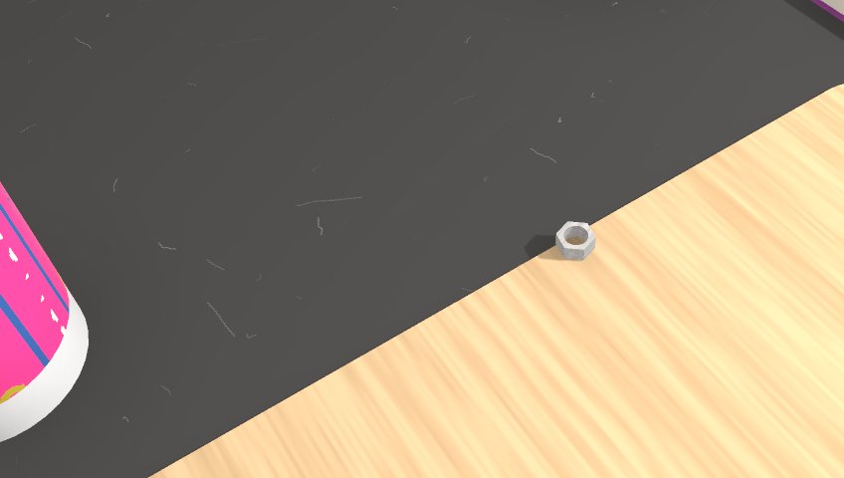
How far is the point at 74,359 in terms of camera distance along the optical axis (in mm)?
274

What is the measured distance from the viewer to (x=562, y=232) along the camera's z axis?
0.933 feet

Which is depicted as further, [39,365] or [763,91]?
[763,91]

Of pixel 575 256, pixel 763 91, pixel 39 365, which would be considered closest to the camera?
pixel 39 365

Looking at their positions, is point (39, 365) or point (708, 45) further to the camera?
point (708, 45)

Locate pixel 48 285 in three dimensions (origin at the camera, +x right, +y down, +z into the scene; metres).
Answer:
(-0.097, 0.012, 0.260)

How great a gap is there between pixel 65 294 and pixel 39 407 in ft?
0.101

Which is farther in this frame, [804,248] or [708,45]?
[708,45]

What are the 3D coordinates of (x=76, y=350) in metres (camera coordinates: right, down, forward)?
(-0.095, 0.030, 0.275)

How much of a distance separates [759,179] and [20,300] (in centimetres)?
20.7

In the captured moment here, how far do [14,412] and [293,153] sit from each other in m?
0.115

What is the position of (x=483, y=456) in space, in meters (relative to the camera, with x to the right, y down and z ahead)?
(0.015, 0.054, 0.250)

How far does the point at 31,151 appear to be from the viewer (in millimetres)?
334

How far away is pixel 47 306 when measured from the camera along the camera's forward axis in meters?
0.259

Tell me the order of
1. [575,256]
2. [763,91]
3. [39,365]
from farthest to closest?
[763,91], [575,256], [39,365]

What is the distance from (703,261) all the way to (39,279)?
0.177 meters

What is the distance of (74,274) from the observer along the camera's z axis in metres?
0.300

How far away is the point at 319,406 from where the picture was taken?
26.3 centimetres

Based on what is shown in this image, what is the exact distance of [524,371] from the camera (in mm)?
264

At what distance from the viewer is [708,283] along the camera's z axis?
276 millimetres

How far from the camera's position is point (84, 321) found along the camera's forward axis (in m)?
0.286

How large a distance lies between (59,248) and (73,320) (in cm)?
4.0

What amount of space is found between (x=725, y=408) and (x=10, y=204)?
0.604ft
